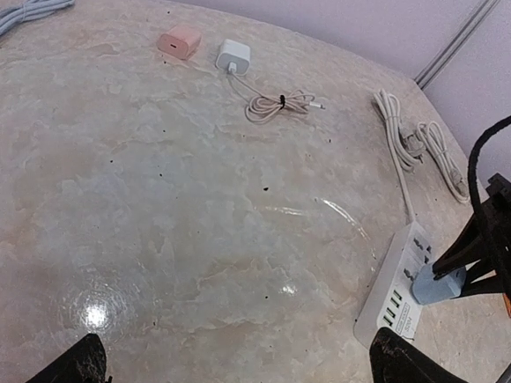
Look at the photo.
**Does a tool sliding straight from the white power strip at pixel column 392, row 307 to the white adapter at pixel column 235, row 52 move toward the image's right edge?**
no

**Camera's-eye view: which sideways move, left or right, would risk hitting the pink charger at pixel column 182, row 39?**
left

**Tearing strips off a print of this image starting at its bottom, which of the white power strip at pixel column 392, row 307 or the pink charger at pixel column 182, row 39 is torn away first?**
the white power strip

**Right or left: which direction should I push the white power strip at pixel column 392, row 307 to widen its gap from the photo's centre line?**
right

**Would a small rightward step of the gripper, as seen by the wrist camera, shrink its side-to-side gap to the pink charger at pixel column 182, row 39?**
no

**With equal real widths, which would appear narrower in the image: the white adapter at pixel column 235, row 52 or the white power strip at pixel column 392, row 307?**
the white adapter

